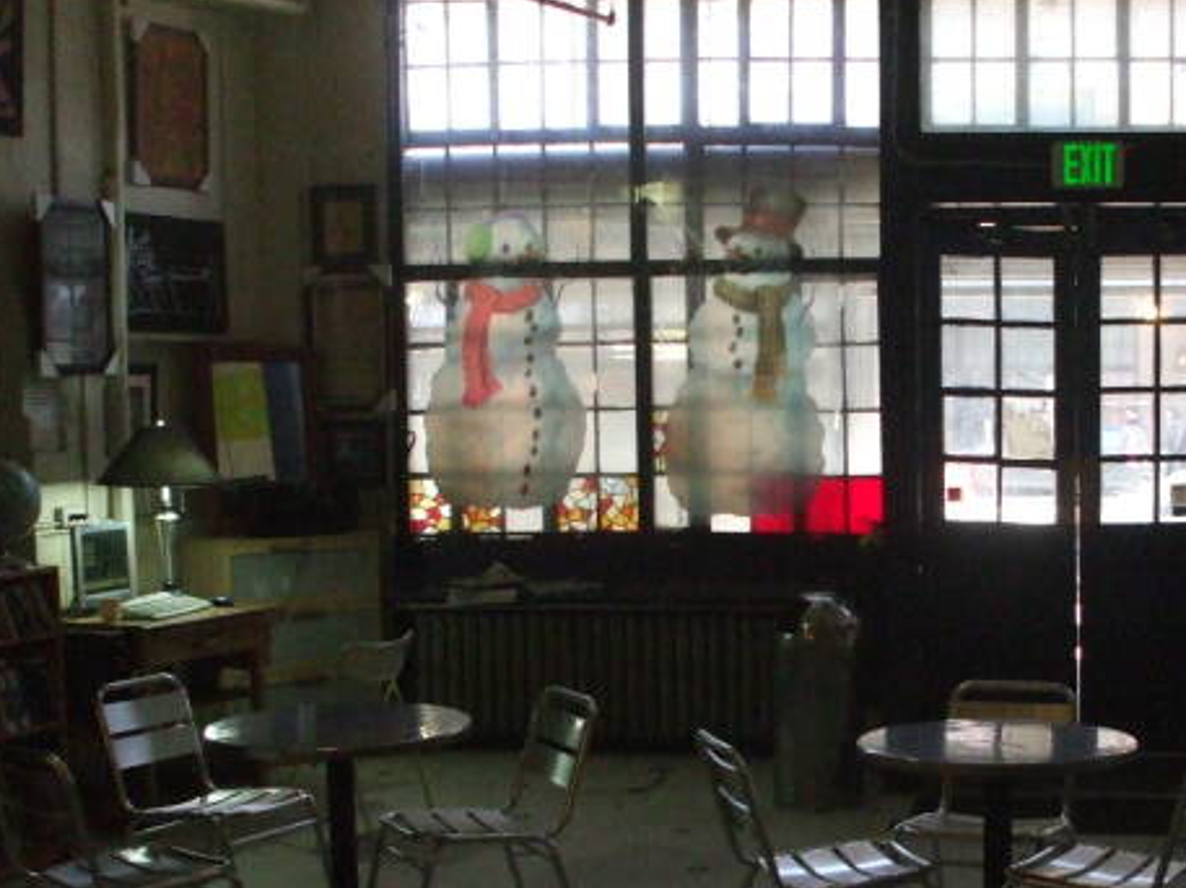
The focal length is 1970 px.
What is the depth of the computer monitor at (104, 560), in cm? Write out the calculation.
Edge pixels: (95, 520), (95, 611)
Physical size ≈ 39.8 cm
Apparent size = 611 - 520 = 91 px
Depth = focal length · physical size / apparent size = 1970 · 39.8 / 91 = 861.6 cm
